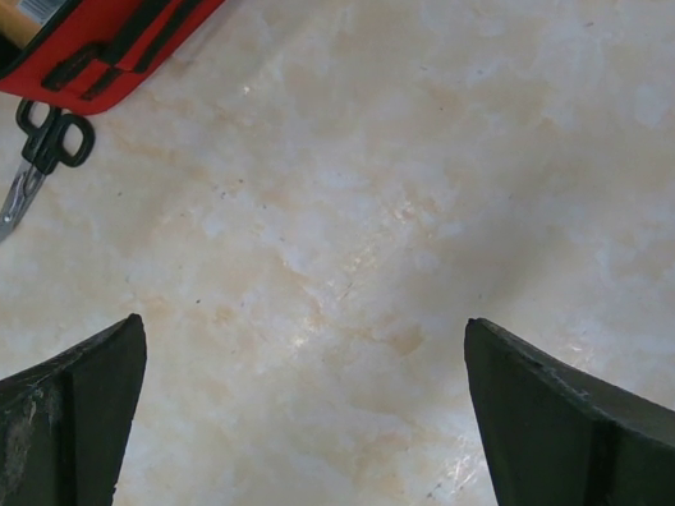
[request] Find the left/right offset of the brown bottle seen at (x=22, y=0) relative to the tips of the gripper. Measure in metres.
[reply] 0.161 metres to the left
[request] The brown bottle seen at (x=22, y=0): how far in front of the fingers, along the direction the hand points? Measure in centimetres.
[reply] 22.6 centimetres
